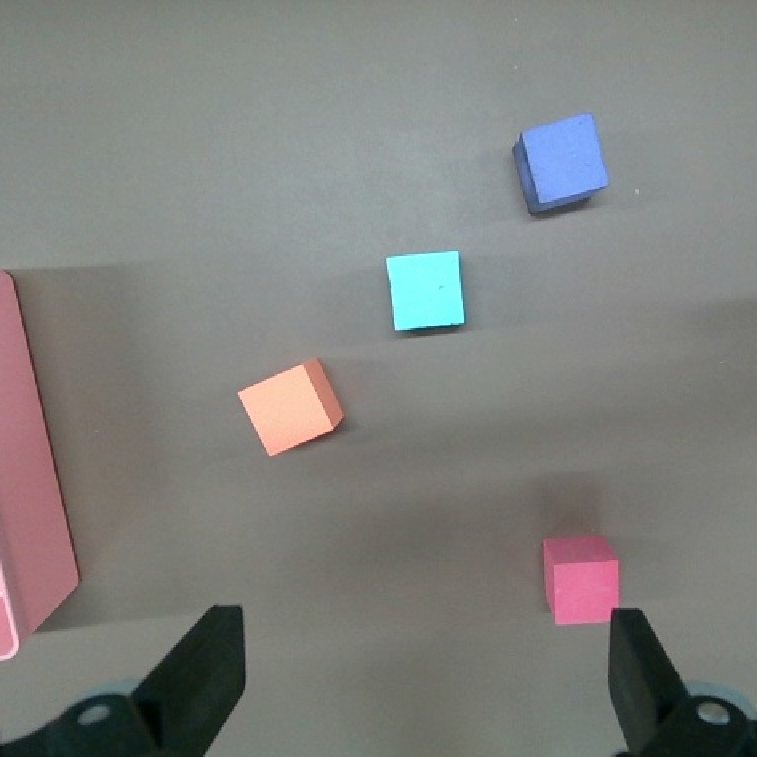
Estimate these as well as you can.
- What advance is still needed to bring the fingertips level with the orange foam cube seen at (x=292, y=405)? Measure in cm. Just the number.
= 34.9
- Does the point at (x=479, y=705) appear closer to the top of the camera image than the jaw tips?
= No
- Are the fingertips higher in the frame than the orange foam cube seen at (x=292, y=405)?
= No
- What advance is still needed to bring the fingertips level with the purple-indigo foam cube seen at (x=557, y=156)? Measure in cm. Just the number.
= 34.8
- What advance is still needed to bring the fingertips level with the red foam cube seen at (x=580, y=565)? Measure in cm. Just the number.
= 37.2
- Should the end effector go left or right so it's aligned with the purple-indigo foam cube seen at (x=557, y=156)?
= right
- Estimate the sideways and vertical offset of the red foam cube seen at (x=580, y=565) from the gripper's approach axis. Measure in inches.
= right 4.2 / down 5.0
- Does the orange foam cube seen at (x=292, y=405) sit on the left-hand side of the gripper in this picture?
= Yes
